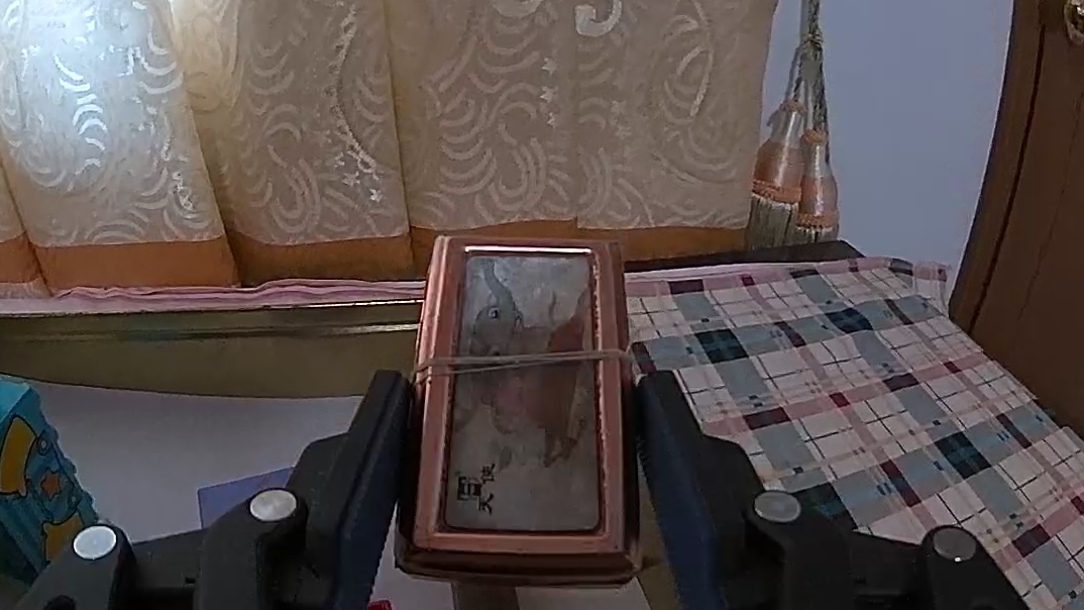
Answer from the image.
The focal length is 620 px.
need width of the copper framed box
39mm
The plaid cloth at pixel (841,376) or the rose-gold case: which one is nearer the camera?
The rose-gold case
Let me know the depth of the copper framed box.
105mm
